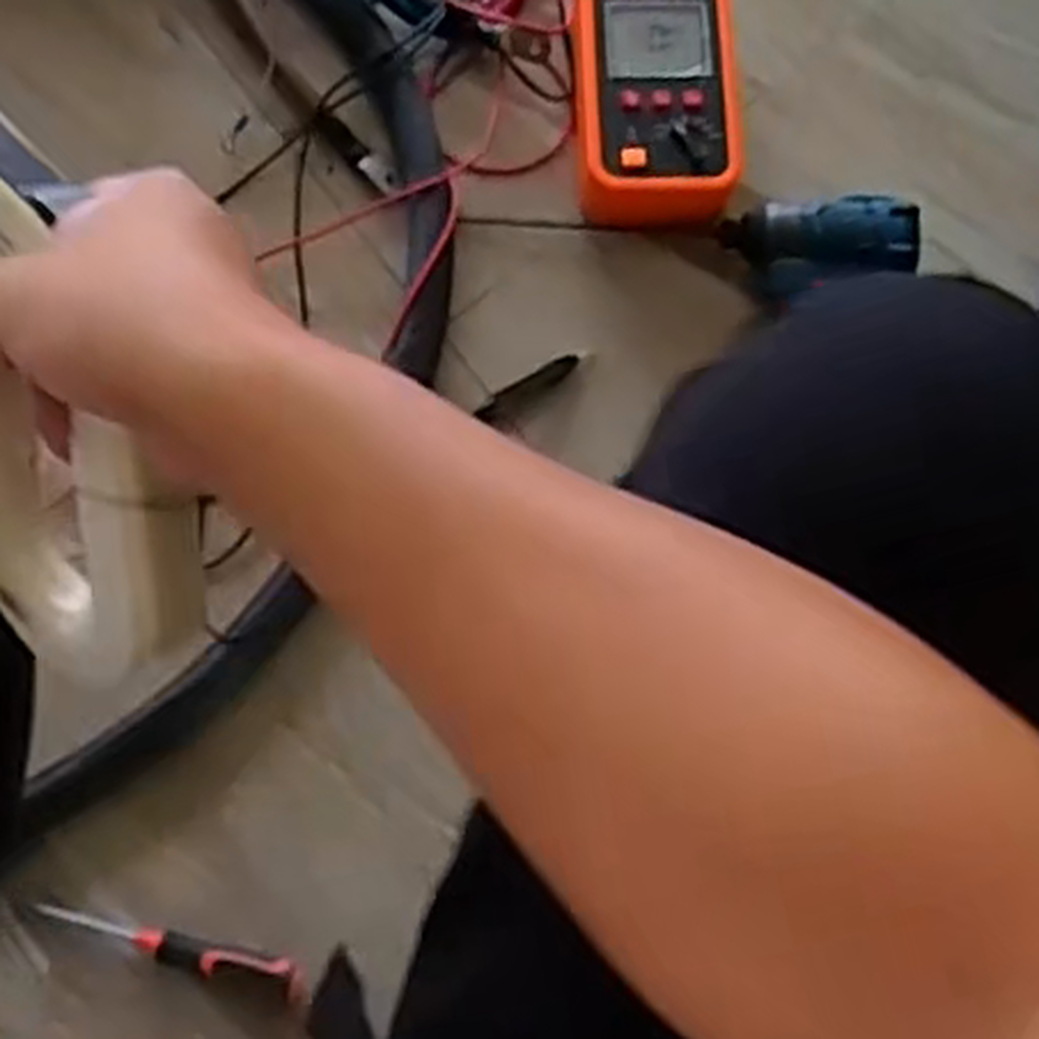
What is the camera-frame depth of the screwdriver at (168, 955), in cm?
77.5
